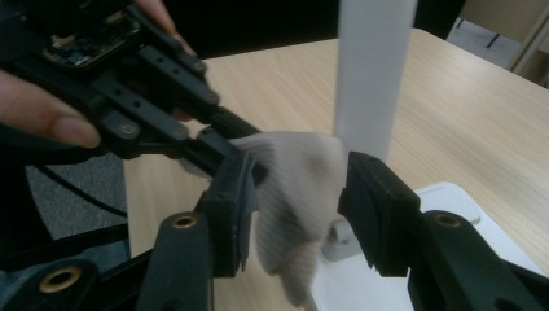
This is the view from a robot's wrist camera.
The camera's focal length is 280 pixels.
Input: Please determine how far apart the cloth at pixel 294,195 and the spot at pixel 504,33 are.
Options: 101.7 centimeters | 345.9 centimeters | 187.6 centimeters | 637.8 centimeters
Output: 187.6 centimeters
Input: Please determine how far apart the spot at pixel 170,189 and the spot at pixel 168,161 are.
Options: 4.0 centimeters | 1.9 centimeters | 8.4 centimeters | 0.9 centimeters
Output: 4.0 centimeters
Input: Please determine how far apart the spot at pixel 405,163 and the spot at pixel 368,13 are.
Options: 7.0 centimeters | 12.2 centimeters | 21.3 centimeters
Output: 21.3 centimeters
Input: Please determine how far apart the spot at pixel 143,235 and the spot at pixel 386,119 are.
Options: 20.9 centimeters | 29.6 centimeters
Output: 20.9 centimeters
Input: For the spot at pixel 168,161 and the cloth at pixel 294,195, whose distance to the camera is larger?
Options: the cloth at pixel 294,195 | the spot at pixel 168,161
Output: the spot at pixel 168,161
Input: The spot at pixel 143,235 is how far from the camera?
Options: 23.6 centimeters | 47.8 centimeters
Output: 23.6 centimeters
